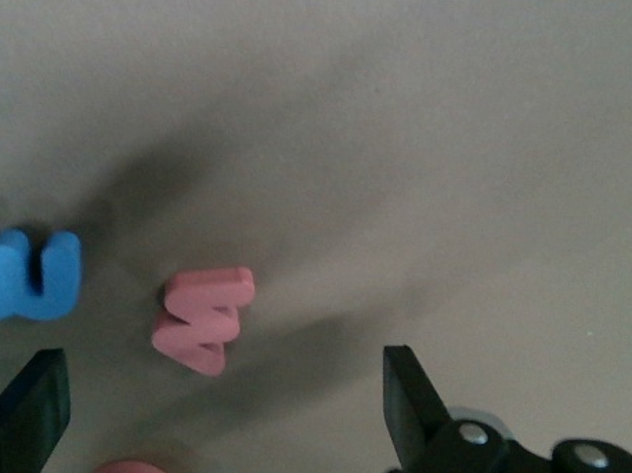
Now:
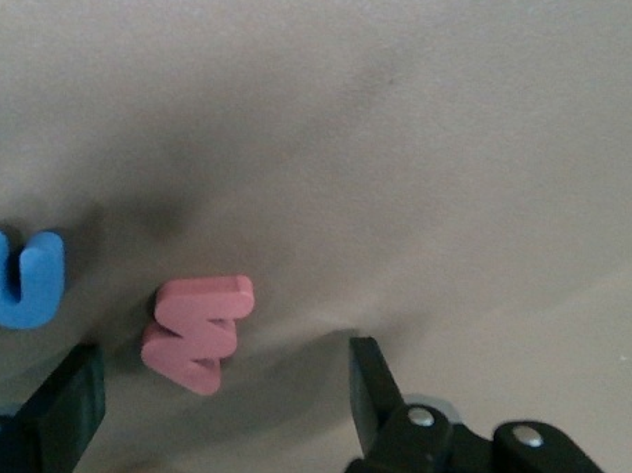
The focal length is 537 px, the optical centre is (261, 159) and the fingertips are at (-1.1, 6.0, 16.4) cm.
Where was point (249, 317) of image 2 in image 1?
[251, 303]
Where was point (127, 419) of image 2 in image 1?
[139, 400]
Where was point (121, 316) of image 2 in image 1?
[133, 305]
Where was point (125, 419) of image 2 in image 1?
[136, 400]
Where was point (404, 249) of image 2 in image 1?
[396, 234]
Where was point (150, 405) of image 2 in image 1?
[160, 386]
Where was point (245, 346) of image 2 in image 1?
[249, 328]
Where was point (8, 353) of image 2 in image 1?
[30, 342]
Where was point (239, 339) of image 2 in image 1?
[241, 324]
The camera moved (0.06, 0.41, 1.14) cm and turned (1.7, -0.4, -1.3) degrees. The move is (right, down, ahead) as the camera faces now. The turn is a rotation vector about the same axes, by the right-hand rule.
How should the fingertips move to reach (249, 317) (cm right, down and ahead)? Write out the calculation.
In image 1: (251, 303)
Lens distortion: small
With the camera's turn undone = (251, 303) rotated by (-1.7, 0.4, 1.3) degrees = (251, 320)
Disparity in y = 320 − 317 = 3 px, too small to triangulate
Depth ≈ 14.9 cm
Right of the camera = (x − centre x) × depth ÷ focal length = (249 − 261) × 14.9 ÷ 537 = -0.3 cm
Down from the camera = (y − centre y) × depth ÷ focal length = (317 − 159) × 14.9 ÷ 537 = 4.4 cm
From the fingertips = (right, down, depth) − fingertips = (-0.3, 4.4, 14.9) − (-1.1, 6.0, 16.4) = (0.8, -1.6, -1.5) cm
Between the fingers? maybe
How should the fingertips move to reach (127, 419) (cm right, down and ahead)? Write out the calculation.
In image 1: (139, 400)
Lens distortion: small
With the camera's turn undone = (139, 400) rotated by (-1.7, 0.4, 1.3) degrees = (136, 416)
Disparity in x = 136 − 127 = 9 px, too small to triangulate
Depth ≈ 15.8 cm
Right of the camera = (x − centre x) × depth ÷ focal length = (127 − 261) × 15.8 ÷ 537 = -3.9 cm
Down from the camera = (y − centre y) × depth ÷ focal length = (419 − 159) × 15.8 ÷ 537 = 7.6 cm
From the fingertips = (right, down, depth) − fingertips = (-3.9, 7.6, 15.8) − (-1.1, 6.0, 16.4) = (-2.8, 1.6, -0.6) cm
Between the fingers? maybe
